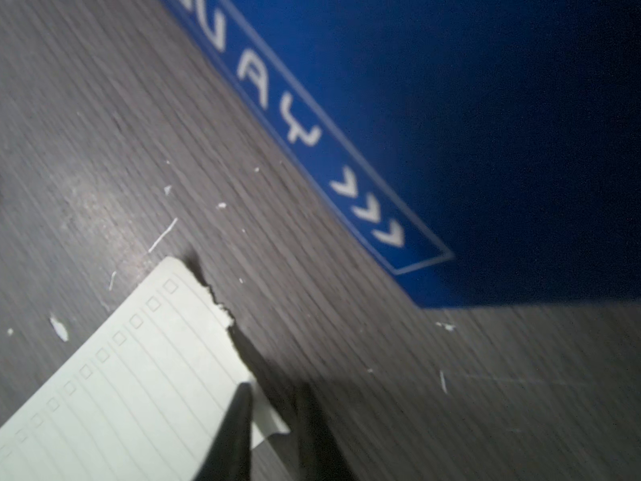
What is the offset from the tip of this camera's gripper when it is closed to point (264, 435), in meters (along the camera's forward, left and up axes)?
(0.002, 0.007, -0.015)

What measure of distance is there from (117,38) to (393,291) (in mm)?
131

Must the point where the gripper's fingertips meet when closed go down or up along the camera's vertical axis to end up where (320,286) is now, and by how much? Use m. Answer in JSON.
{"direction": "up", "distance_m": 0.036}

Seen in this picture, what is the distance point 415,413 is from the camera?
0.318 ft

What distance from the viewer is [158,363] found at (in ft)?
0.306

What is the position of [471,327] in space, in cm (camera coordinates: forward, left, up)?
(9.6, -4.8, -2.7)

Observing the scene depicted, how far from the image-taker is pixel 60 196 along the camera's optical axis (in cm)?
9.1

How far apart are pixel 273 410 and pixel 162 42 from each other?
0.428ft

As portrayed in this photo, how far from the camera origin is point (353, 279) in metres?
0.095

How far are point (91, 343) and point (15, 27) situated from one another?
11.8 centimetres

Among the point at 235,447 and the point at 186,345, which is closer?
the point at 235,447

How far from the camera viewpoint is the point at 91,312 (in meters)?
0.092

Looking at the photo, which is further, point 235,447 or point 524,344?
point 524,344

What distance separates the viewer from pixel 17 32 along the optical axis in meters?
0.088

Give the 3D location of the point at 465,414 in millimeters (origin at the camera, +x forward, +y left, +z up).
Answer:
(97, -47, -54)

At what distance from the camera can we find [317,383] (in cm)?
9.6

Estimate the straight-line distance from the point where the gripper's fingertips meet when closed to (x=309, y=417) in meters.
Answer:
0.014

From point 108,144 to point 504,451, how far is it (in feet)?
0.560

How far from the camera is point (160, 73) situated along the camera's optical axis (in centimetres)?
9.0

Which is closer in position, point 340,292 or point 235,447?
point 235,447

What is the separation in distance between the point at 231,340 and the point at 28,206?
9.4cm

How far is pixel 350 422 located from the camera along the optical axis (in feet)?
0.316

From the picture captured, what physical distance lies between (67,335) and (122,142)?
2.90 inches

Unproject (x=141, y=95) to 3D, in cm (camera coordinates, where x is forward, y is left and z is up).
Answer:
(9.0, 6.6, 5.0)

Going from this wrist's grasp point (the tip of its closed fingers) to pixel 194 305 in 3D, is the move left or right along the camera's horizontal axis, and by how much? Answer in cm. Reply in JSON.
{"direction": "left", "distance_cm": 3.3}
